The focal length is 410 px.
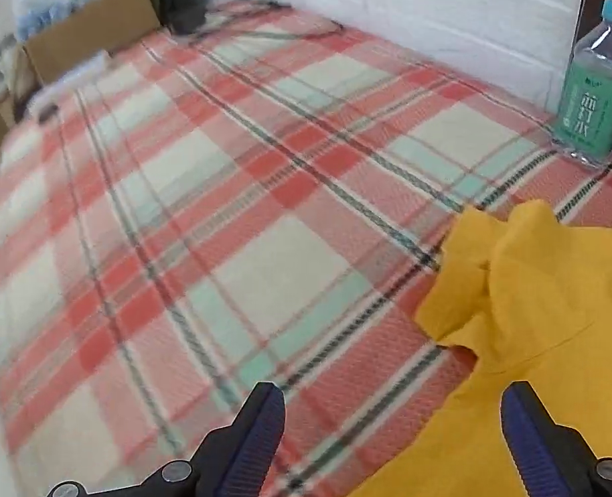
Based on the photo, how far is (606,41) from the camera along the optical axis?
23.2 centimetres

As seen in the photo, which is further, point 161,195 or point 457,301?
point 161,195

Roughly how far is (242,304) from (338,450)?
0.119 meters

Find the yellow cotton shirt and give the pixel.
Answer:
(593, 348)

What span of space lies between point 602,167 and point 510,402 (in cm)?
30.1

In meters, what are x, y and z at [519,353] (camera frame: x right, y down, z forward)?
(0.116, 0.057, 0.200)

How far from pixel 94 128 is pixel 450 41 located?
1.612 ft

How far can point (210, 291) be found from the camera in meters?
0.293

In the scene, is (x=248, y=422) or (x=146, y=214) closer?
(x=248, y=422)

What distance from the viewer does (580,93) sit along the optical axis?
0.880 ft

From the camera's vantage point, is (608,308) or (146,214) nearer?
(608,308)

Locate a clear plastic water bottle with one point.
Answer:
[600,87]

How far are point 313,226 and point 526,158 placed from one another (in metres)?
0.190

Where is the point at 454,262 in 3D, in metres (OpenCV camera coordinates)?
(0.090, 0.008, 0.241)

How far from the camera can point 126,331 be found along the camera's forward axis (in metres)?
0.289

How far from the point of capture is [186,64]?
0.580 meters

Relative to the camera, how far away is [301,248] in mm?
298

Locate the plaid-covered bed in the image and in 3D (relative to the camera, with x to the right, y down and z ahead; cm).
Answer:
[191, 228], at (-9.7, -1.8, 34.0)

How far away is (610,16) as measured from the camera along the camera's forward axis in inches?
8.61

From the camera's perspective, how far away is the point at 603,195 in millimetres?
267
